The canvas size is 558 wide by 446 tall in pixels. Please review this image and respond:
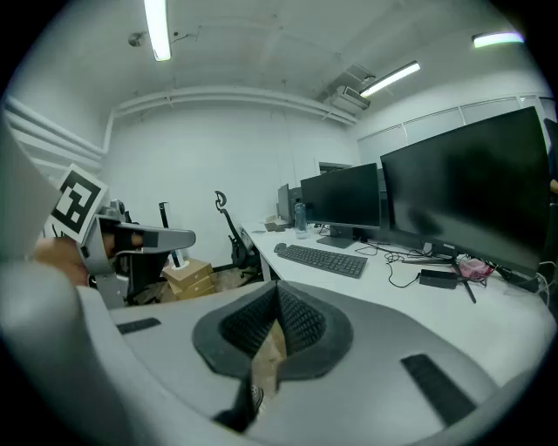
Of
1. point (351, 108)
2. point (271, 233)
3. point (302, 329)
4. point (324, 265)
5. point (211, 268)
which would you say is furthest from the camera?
point (351, 108)

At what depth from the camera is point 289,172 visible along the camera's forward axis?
2.35m

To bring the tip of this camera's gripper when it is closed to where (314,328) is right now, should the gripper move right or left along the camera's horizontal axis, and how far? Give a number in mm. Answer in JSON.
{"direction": "right", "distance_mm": 27}

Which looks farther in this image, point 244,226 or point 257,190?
point 257,190

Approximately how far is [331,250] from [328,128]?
10.421 ft

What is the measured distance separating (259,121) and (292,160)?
959 mm

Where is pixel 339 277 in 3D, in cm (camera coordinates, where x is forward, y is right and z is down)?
(42.8, 22.1, 21.5)

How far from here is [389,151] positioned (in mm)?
2073

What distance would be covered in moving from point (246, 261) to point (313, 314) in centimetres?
139.4

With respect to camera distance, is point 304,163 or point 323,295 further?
point 304,163

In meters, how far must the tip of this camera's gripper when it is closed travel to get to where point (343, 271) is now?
0.44

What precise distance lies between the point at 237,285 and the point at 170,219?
1.26 metres

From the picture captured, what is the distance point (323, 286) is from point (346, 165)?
133.74 inches

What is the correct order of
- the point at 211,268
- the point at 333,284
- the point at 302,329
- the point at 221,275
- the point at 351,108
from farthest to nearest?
the point at 351,108
the point at 221,275
the point at 211,268
the point at 333,284
the point at 302,329

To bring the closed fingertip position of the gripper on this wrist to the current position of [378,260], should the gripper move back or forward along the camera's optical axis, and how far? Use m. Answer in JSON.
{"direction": "forward", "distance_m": 0.366}

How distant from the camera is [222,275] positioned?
1.87m

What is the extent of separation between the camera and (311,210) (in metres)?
0.91

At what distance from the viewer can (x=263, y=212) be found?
2198 mm

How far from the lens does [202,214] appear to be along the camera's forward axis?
1.85m

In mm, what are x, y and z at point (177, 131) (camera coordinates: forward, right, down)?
(1590, -1633, -1409)

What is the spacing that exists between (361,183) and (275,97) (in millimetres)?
2233

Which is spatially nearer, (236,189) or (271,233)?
(271,233)

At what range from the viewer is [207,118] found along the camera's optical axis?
174.8 cm

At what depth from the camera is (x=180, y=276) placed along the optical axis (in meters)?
1.20

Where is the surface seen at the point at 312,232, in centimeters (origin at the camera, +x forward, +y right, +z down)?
(107.2, 28.3, 11.7)

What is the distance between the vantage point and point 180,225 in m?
1.73

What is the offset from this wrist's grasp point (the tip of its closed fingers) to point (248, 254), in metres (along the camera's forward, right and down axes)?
(1.287, -0.325, 0.349)
